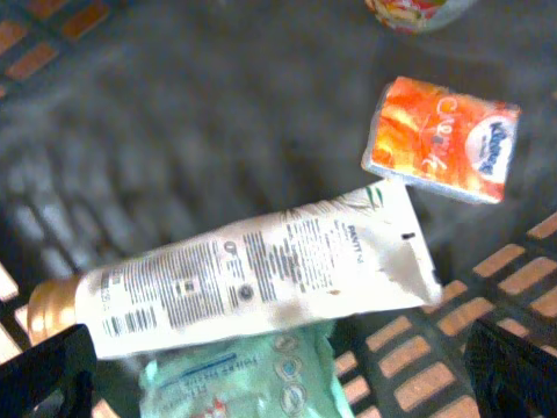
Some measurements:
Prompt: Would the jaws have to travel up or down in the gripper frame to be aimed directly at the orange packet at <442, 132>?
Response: It's up.

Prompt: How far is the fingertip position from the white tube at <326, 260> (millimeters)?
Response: That's about 103 millimeters.

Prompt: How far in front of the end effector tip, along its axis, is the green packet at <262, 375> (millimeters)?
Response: 58 millimeters forward.

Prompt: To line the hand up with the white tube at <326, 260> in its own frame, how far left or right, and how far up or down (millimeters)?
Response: To center the white tube at <326, 260> on the tool axis, the gripper moves 23 millimeters right and 38 millimeters down.

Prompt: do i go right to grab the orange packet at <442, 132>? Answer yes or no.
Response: Yes

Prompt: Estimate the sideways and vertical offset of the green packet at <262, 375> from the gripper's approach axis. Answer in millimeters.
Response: It's 9 millimeters left and 81 millimeters down in the gripper's frame.

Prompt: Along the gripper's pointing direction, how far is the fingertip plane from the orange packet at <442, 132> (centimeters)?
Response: Roughly 12.4 centimeters.

